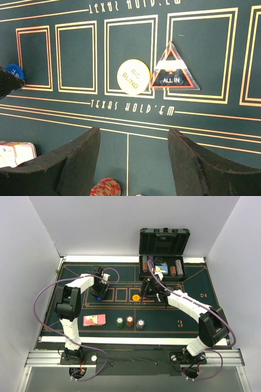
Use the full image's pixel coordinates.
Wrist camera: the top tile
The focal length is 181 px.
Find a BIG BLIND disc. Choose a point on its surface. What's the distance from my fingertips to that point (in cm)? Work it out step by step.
Where the fingertips would meet: at (133, 131), depth ≈ 14.9 cm
BIG BLIND disc: at (134, 76), depth ≈ 25.2 cm
Ahead = object depth - fingertip depth = 25.2 - 14.9 = 10.3 cm
Right of the fingertips ≈ -0.2 cm
Down from the fingertips ≈ -6.3 cm
Distance = √(ahead² + right² + down²) = √(10.3² + (-0.2)² + (-6.3)²) = 12.1 cm
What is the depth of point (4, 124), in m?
0.378
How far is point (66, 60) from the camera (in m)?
0.292
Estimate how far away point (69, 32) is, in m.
0.281
